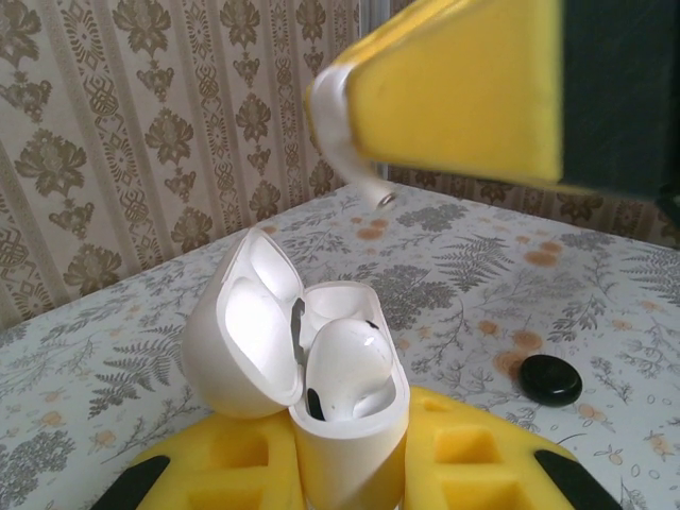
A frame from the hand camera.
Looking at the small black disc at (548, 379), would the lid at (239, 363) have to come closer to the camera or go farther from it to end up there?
farther
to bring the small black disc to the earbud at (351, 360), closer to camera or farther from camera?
closer
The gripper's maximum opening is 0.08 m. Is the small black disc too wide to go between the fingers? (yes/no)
no
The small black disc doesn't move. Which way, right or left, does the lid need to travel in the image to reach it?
right
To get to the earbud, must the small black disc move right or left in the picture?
left
